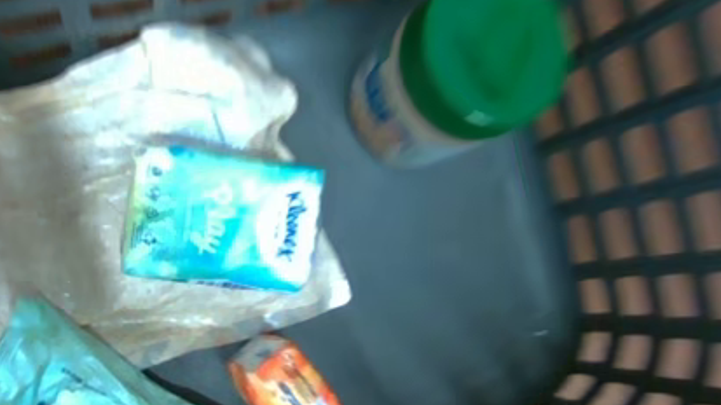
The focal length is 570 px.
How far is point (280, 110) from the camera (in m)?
0.27
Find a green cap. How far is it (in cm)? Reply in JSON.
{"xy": [484, 51], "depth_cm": 22.2}
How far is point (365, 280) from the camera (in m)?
0.30
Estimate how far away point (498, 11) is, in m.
0.22
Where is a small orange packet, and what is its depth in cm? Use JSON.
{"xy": [285, 391], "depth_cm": 23.6}
